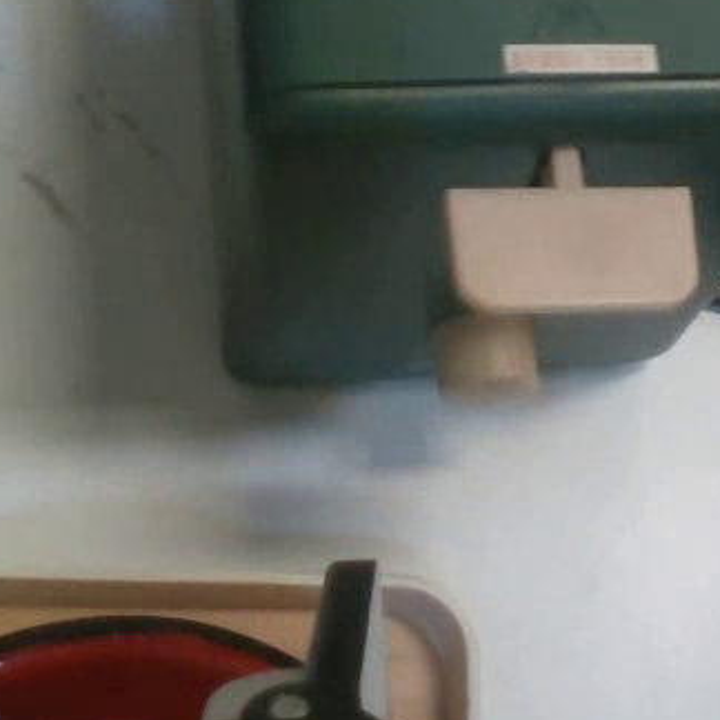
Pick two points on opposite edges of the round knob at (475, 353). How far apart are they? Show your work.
Actual size ≈ 2.6 cm
Edge pixels: (435, 358), (534, 347)
Apparent size = √((534 − 435)² + (358 − 347)²) = 100 px
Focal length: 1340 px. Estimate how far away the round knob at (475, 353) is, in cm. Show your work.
Distance from the camera = focal length × actual size ÷ apparent size = 1340 × 2.6 ÷ 100 = 34.8 cm
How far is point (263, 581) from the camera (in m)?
0.356
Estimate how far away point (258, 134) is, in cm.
25.5
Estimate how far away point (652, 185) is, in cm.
28.9
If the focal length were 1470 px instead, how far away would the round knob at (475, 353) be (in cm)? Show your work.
Distance from the camera = focal length × actual size ÷ apparent size = 1470 × 2.6 ÷ 100 = 38.2 cm
